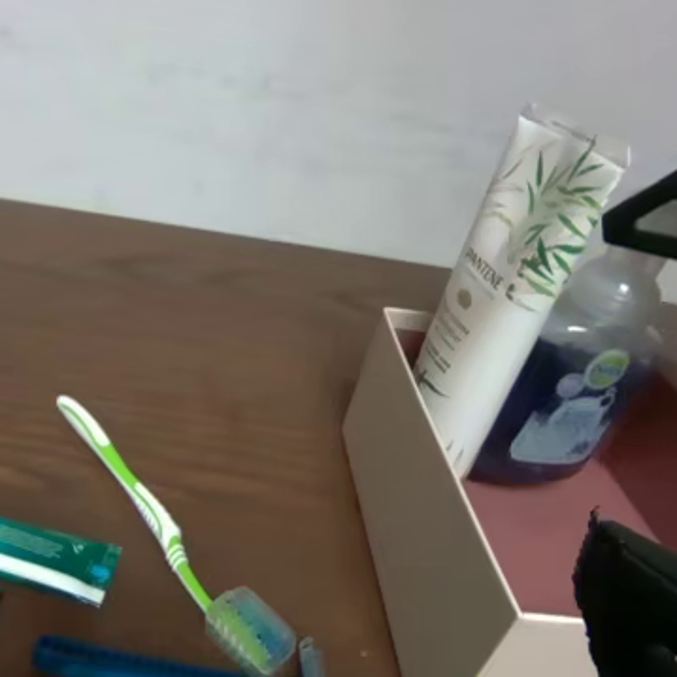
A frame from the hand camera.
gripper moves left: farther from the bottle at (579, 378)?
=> Yes.
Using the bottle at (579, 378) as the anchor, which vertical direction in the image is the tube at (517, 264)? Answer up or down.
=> Up.
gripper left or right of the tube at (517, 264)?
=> Left.
